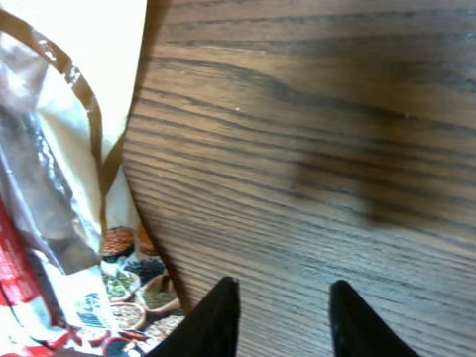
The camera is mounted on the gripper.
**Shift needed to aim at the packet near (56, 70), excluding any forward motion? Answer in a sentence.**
To line the gripper up with the packet near (56, 70), it should move 3.2 inches left and 2.3 inches up.

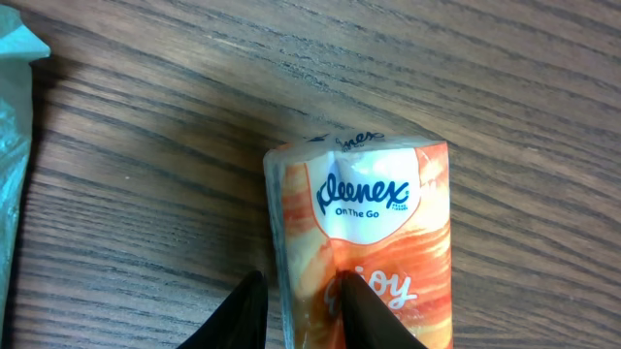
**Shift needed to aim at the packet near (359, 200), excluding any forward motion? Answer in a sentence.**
To line the gripper up with the packet near (359, 200), it should move 0.5 inches right and 1.2 inches up.

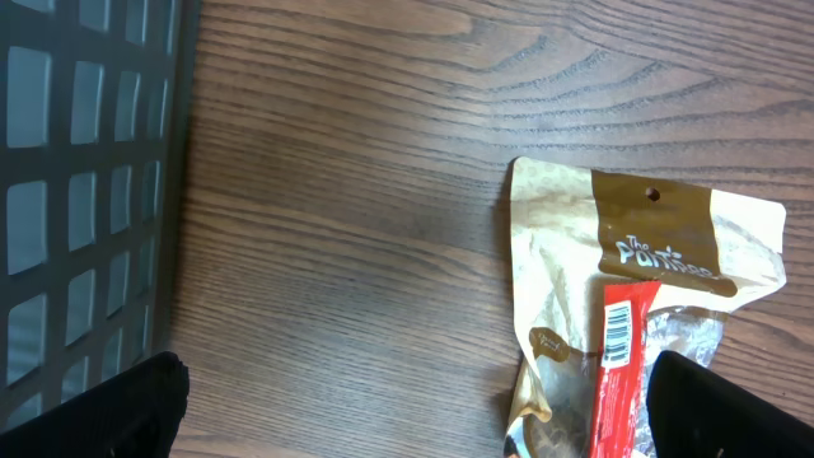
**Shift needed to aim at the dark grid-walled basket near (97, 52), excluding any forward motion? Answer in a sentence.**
To line the gripper up with the dark grid-walled basket, it should move 4.1 inches left and 2.6 inches up.

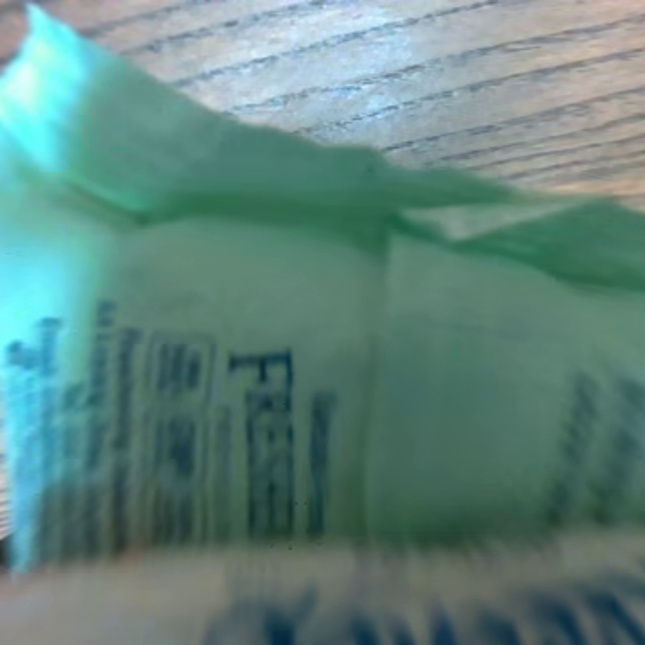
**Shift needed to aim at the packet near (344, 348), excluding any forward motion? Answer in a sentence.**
To line the gripper up with the packet near (344, 348), it should move 0.4 inches left and 0.0 inches up.

